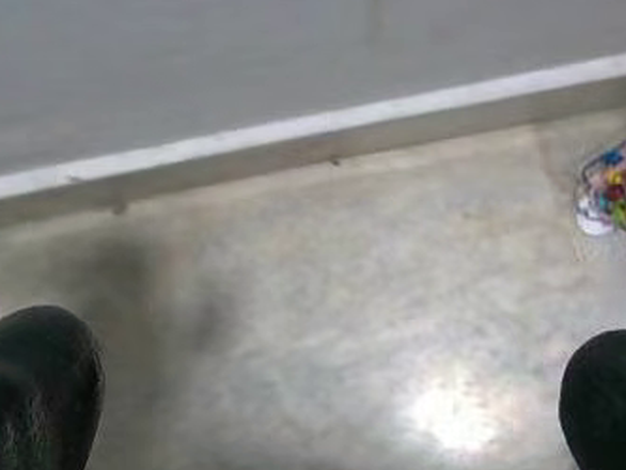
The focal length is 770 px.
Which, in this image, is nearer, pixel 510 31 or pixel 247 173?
pixel 510 31

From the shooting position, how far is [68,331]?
9.2 cm

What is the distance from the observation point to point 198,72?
0.493 meters

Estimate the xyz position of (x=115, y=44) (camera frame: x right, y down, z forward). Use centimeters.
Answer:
(-11.3, -10.7, 43.7)

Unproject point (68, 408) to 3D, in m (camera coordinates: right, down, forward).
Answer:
(-0.028, 0.020, 0.086)

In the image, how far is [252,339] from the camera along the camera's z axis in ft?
2.211

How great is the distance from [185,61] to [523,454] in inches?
16.87

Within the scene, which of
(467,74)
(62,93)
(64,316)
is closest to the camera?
(64,316)

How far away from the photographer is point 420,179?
694 mm

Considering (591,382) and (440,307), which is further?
(440,307)

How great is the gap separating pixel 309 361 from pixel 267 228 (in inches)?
4.91

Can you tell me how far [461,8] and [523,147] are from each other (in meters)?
0.244

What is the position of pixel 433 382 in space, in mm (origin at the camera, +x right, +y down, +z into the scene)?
(103, 129, 664)

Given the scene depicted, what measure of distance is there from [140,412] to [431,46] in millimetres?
390

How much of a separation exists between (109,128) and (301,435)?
305mm

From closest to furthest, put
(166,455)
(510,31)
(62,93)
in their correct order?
1. (62,93)
2. (510,31)
3. (166,455)

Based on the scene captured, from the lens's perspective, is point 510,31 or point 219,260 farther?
point 219,260

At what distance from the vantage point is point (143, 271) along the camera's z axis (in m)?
0.685

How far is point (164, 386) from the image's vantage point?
0.667m

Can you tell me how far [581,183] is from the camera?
27.10 inches

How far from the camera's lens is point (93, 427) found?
98 millimetres

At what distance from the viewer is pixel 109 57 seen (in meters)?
0.450

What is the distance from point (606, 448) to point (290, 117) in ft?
1.729
